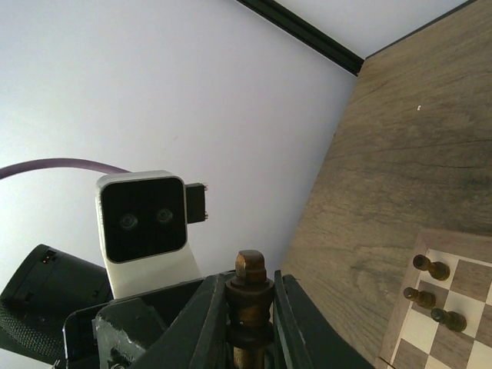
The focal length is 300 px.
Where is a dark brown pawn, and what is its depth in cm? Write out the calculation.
Location: (438, 269)
Endpoints: (413, 258), (448, 275)
Apparent span = sqrt((448 - 413)**2 + (275 - 258)**2) = 39 px
True span ~ 3.5 cm
Distance = focal length * true span / apparent span = 300 * 3.5 / 39 = 26.9 cm
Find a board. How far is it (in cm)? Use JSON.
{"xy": [417, 342], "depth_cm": 27.6}
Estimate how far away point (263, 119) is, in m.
0.674
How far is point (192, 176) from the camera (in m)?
0.632
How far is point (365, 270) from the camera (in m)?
0.405
